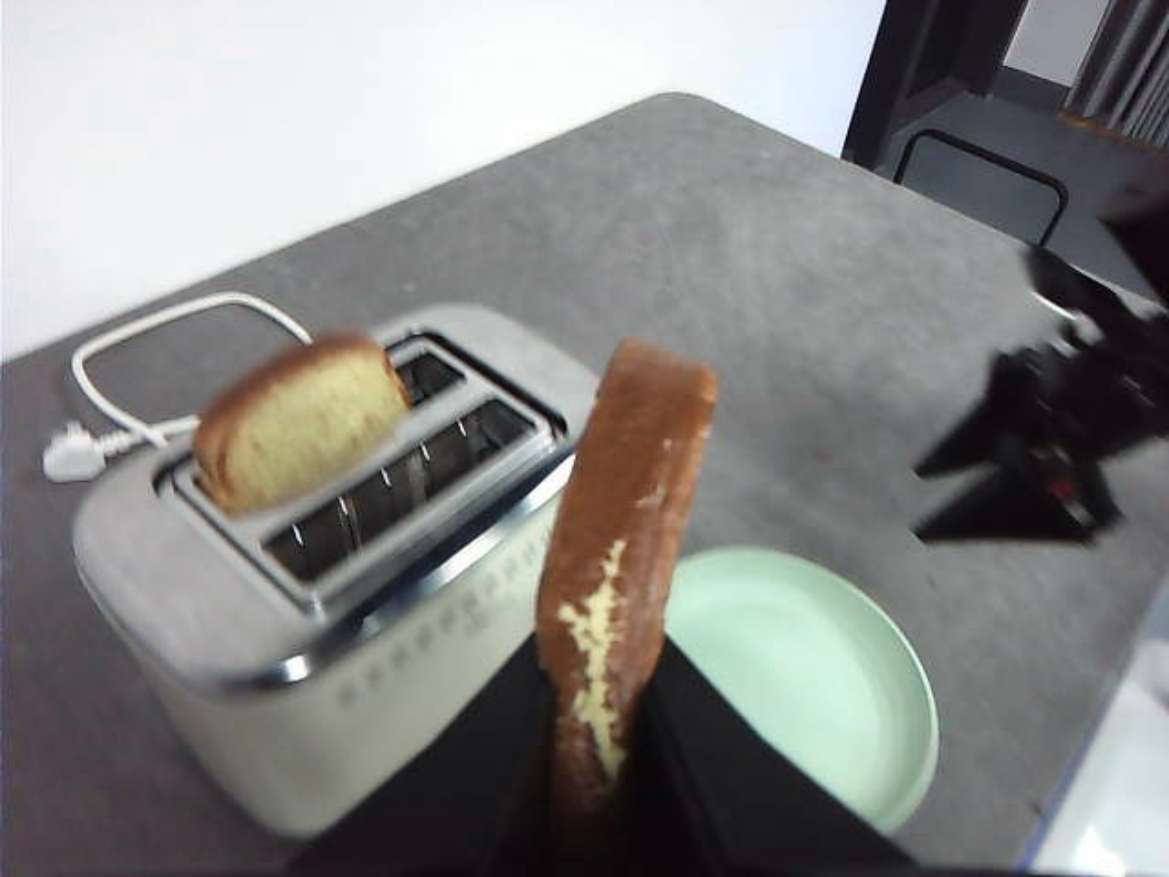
### width of the bread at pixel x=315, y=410 more than 0.043 m? (yes/no)
Yes.

### Would carrying the mint-green plate at pixel x=806, y=656 to the toaster move it farther from the camera or closer to the camera?
Closer.

### Moving the toaster toward the bread: up or down, as seen in the picture?
Up.

